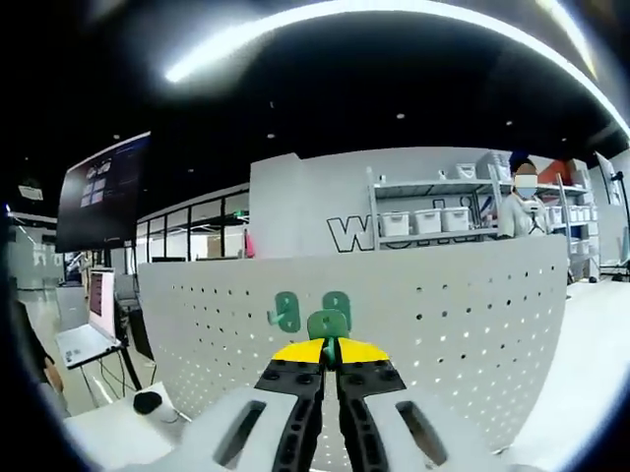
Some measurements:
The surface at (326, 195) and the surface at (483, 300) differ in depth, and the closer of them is the surface at (483, 300).
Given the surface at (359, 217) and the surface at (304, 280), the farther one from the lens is the surface at (359, 217).
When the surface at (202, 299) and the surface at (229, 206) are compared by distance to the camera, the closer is the surface at (202, 299).
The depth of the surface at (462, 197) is 2.40 metres.
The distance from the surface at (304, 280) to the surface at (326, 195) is 2.64 metres.
